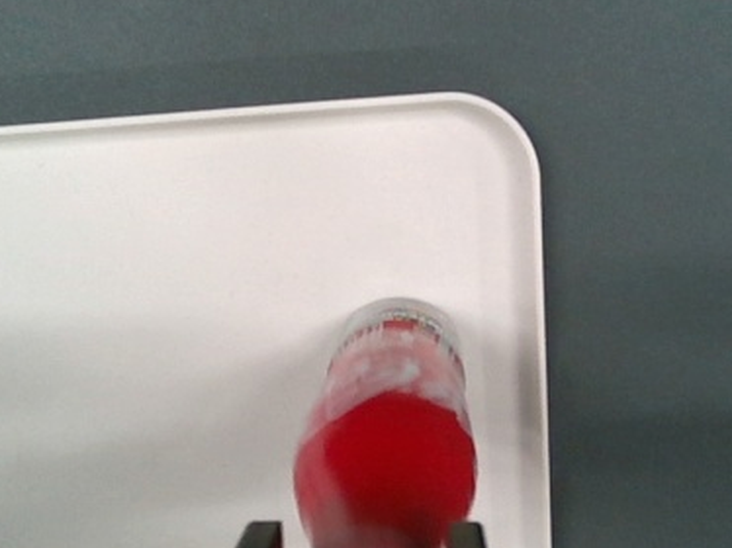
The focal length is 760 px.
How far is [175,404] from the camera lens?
31.5 cm

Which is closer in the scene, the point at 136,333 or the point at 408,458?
the point at 408,458

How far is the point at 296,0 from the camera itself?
0.28 meters

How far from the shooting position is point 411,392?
18.9cm

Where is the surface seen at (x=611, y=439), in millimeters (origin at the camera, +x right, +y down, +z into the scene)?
(105, 71, 314)

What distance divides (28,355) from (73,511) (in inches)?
2.81

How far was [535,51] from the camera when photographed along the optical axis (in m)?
0.28

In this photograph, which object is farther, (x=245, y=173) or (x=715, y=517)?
(x=715, y=517)

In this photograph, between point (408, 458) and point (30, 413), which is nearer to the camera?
point (408, 458)

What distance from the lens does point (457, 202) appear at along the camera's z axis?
0.967ft

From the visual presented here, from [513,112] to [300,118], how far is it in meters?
0.08

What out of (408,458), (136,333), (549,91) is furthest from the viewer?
(136,333)

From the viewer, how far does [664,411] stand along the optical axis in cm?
31.1

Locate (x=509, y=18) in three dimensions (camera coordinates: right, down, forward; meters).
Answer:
(0.054, -0.095, 0.283)

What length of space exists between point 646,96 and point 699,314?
0.09 m

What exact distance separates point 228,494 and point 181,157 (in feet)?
0.47

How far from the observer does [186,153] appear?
29.5cm

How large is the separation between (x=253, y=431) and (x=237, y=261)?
72 millimetres

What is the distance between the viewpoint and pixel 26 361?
31.3 cm

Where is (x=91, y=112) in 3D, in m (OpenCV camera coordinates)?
(-0.104, -0.061, 0.294)

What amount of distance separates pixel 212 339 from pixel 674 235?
0.19 metres

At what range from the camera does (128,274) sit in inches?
12.00

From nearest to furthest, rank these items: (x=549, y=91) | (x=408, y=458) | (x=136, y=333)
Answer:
(x=408, y=458), (x=549, y=91), (x=136, y=333)
